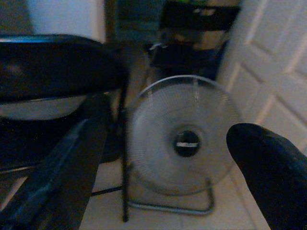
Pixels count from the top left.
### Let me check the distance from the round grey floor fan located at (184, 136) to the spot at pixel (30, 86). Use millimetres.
Approximately 432mm.

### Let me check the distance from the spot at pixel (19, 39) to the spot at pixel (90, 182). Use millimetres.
Approximately 314mm.

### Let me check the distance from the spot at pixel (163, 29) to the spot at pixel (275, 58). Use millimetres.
Approximately 464mm.

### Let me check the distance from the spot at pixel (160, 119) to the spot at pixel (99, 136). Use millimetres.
Approximately 523mm.

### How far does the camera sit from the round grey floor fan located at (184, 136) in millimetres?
Approximately 616mm.

